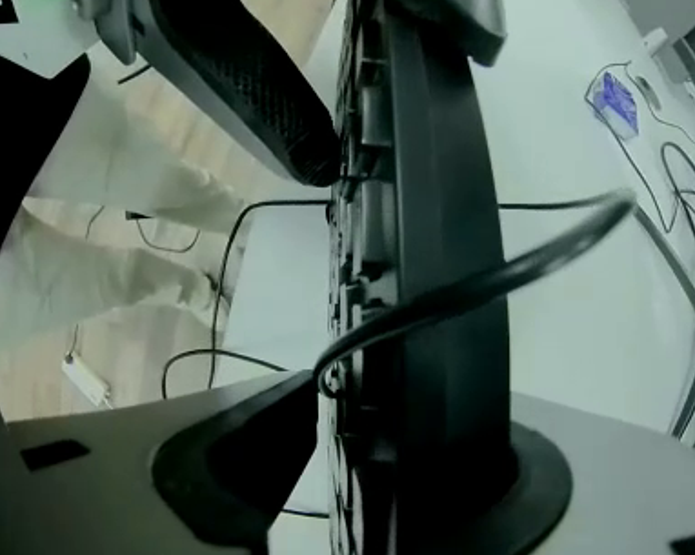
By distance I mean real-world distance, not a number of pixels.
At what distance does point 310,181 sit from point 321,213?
3.03 inches

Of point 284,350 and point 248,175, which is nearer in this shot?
point 284,350

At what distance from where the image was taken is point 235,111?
0.07m

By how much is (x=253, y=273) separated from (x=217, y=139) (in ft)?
3.63

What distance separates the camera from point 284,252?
0.16 metres

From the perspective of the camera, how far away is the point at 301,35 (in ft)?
3.30

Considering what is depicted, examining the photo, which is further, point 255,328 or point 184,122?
point 184,122

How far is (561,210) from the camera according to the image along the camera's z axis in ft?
0.59

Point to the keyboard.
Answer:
(435, 233)

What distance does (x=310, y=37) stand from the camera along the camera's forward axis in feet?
3.30

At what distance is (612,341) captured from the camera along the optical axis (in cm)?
17.4

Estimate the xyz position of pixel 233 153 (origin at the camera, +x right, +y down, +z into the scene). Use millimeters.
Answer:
(-463, -482, 988)

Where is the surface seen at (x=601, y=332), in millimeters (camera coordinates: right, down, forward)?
(205, 52, 174)

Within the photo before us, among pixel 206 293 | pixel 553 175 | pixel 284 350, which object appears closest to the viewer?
pixel 284 350

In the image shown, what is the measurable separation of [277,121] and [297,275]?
10.0 centimetres

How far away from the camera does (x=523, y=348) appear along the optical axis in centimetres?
16.8

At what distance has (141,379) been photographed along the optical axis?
93.3 cm
